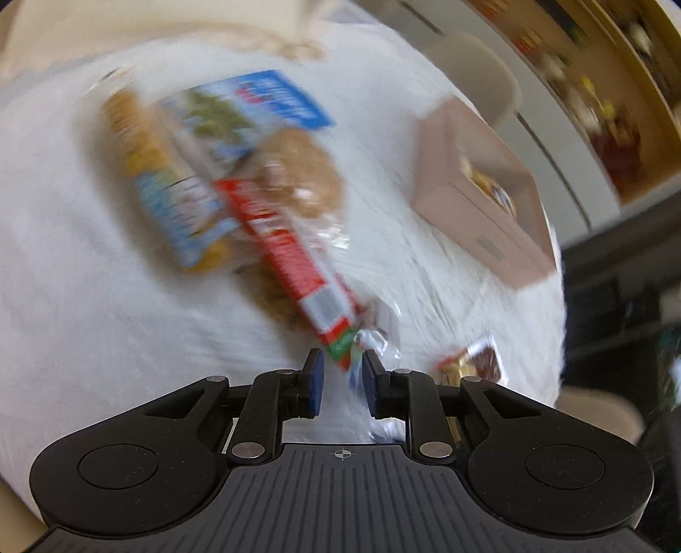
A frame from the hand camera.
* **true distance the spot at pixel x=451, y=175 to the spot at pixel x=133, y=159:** 256 mm
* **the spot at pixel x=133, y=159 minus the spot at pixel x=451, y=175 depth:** -128 mm
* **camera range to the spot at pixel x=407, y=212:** 299 mm
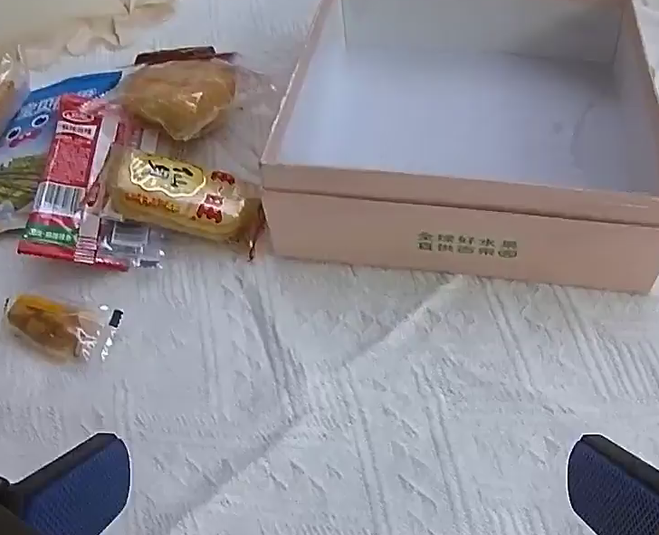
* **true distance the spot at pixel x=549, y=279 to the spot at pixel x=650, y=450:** 100 mm
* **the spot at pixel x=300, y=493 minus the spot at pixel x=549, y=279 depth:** -48 mm
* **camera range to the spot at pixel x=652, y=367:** 295 mm
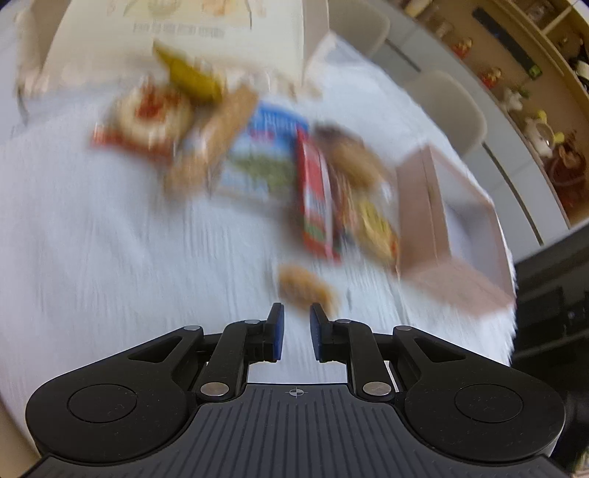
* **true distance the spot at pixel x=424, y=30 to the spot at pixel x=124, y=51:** 1330 mm
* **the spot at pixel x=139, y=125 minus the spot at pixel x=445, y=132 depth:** -696 mm
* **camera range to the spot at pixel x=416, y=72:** 1047 mm
